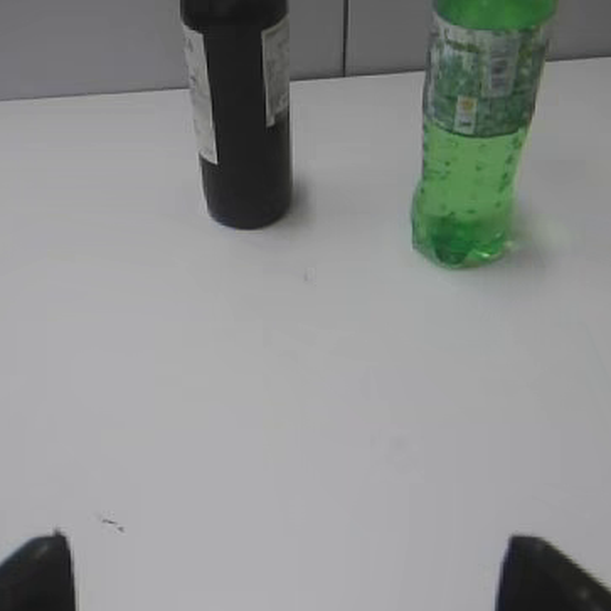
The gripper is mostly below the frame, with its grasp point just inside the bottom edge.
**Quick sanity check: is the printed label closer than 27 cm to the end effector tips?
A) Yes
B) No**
B

